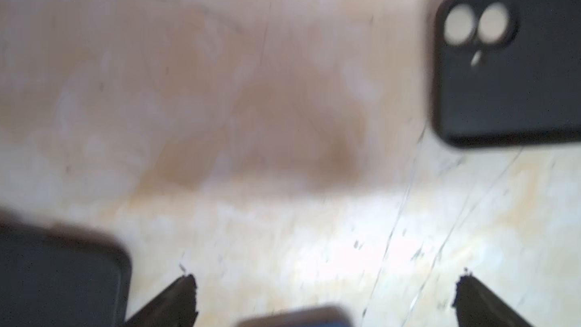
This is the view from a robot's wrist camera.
In tool terms, how much left/right and up/down until the tool tip points at the phone case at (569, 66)? 5.1 inches right and 2.2 inches up
Approach-axis distance from fingertips to the phone case, please. 3.1 inches
